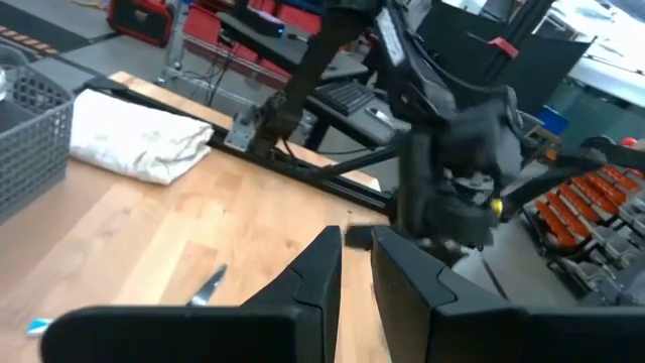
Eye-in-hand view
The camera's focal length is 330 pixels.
Q: Going 60 centimetres along the direction the fingers point: short of the knife still? Yes or no?
A: No.
Q: vertical gripper-frame offset to the knife?
A: 23.5 centimetres down.
Q: need to line the fingers up with the knife, which way, left or right?
A: Left.
